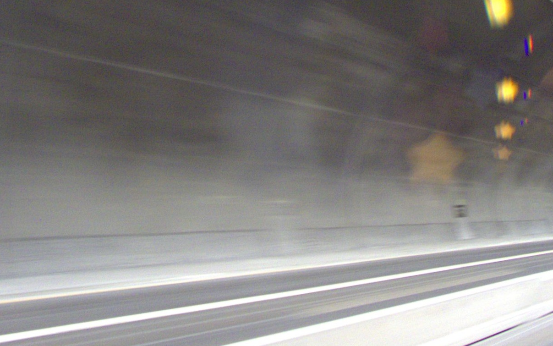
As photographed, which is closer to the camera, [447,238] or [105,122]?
[105,122]

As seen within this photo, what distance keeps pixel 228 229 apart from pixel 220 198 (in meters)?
0.78

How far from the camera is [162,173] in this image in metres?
10.5

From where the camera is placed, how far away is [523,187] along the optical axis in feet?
74.9

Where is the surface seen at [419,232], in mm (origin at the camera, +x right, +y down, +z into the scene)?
(5335, 2132, 16697)

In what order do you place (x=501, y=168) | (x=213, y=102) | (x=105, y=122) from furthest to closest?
1. (x=501, y=168)
2. (x=213, y=102)
3. (x=105, y=122)

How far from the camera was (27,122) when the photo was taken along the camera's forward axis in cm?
868

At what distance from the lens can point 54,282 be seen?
7927mm

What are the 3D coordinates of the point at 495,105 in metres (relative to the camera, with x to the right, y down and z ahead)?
(8.51, -2.53, 17.71)

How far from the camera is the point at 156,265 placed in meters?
10.0

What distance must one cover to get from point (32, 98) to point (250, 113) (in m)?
4.93

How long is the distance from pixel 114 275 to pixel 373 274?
528cm

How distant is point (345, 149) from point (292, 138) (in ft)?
7.55

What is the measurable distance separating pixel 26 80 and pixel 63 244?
9.94 ft

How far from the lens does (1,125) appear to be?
8431 millimetres

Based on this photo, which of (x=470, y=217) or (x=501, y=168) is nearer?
(x=470, y=217)

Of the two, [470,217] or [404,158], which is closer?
[404,158]

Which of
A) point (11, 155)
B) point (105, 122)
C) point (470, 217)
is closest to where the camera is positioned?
point (11, 155)

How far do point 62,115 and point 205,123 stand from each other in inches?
124

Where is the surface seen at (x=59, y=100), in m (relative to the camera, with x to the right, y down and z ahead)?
(-4.17, -1.33, 8.92)

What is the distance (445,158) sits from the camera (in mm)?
17802

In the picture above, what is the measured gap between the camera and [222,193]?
1156 cm

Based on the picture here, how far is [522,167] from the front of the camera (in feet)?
73.0
